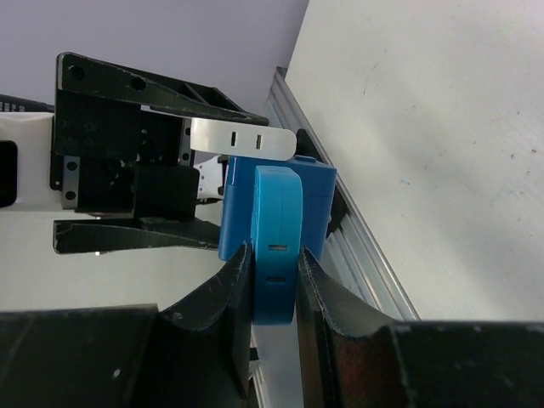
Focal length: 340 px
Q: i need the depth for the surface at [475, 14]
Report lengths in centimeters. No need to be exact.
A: 29 centimeters
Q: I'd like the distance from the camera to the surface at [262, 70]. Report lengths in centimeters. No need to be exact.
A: 69 centimeters
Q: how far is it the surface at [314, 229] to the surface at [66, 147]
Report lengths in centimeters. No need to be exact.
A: 16 centimeters
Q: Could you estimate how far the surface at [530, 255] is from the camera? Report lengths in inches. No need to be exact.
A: 10 inches
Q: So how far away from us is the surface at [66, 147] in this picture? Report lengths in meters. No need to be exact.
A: 0.21 meters
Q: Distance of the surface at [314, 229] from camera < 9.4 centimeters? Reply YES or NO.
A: NO
